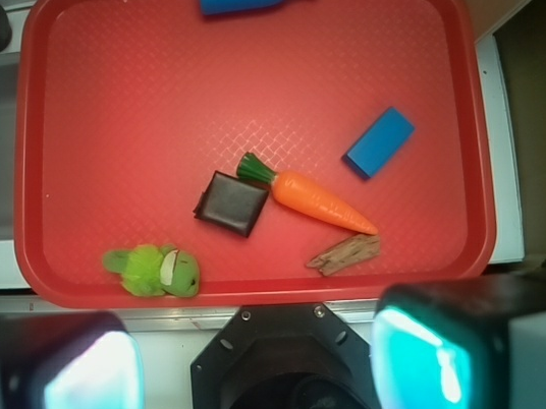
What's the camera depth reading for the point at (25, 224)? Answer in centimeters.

26.2 cm

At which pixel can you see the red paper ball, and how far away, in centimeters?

no red paper ball in this image

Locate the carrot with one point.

(320, 200)

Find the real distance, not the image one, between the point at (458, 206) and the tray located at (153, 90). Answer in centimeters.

28.9 cm

